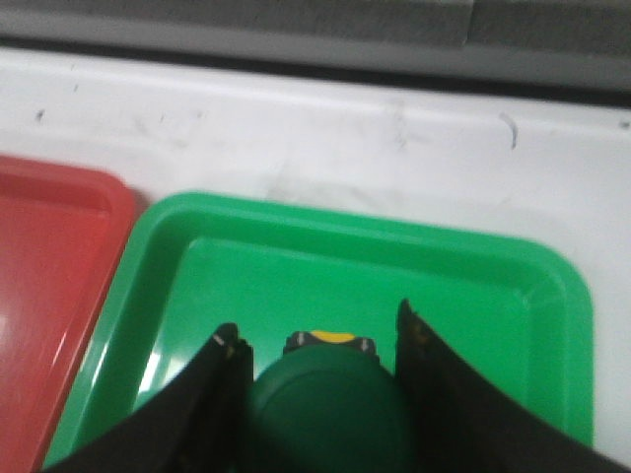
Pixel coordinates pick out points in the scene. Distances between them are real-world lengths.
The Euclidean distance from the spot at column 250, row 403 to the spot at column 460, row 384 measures 0.039 meters.
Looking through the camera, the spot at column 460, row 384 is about 0.083 meters away.
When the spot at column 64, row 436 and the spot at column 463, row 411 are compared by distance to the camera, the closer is the spot at column 463, row 411.
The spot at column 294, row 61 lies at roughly 0.356 meters from the camera.
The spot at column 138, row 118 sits 0.363 meters from the camera.
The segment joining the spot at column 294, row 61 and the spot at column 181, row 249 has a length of 0.159 meters.
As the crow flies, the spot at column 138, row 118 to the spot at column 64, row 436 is 0.219 meters.
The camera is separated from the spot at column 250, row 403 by 0.092 meters.
